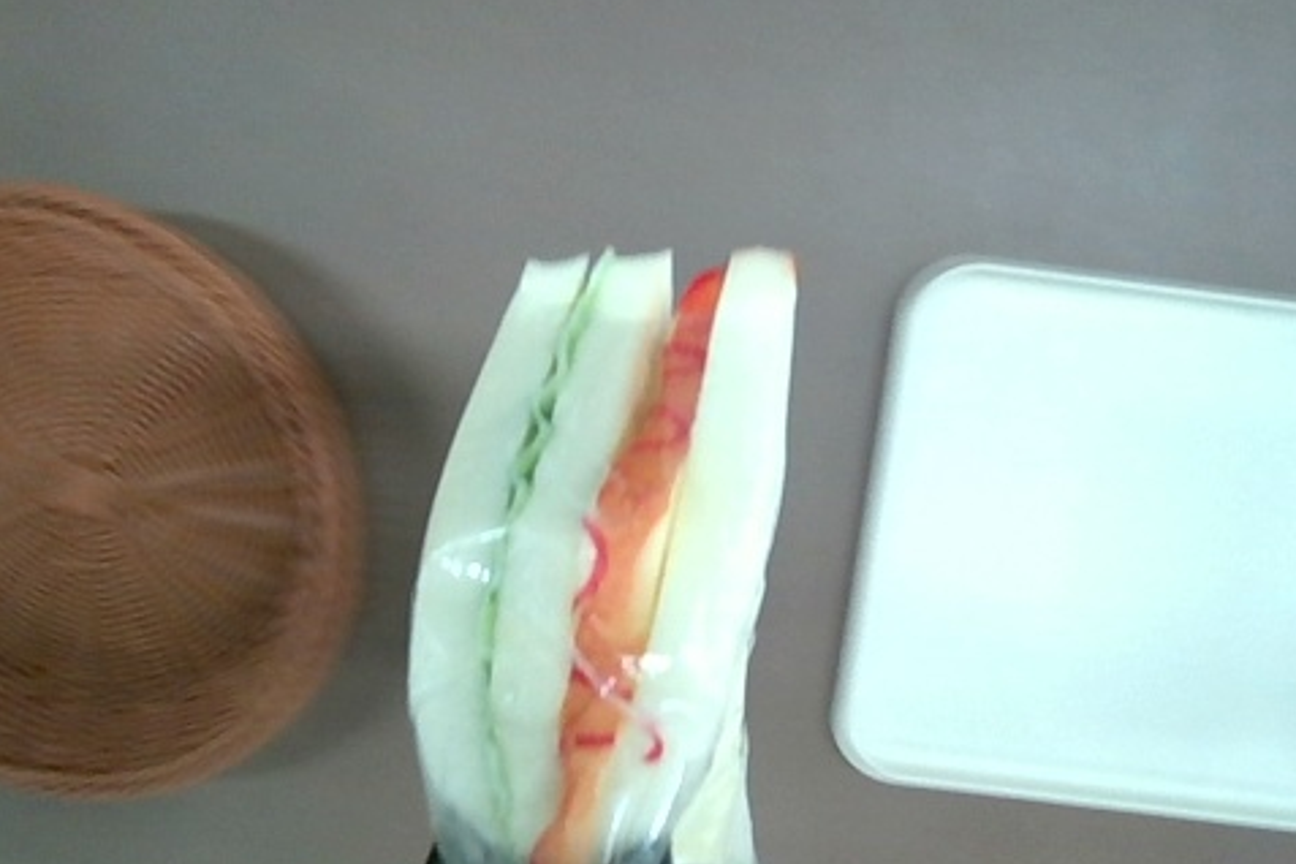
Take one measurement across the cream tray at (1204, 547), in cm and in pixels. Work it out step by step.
Real size ≈ 26.8 cm
Edges: (1188, 820), (1251, 296)
Size in pixels = √((1251 - 1188)² + (820 - 296)²) = 528 px
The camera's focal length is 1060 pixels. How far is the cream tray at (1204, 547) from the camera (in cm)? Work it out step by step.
Distance from the camera = focal length · real size / size in pixels = 1060 · 26.8 / 528 = 53.8 cm
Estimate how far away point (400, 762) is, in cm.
56.1
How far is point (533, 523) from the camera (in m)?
0.141
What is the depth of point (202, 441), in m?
0.514
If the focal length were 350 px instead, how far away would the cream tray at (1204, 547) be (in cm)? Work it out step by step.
Distance from the camera = focal length · real size / size in pixels = 350 · 26.8 / 528 = 17.8 cm
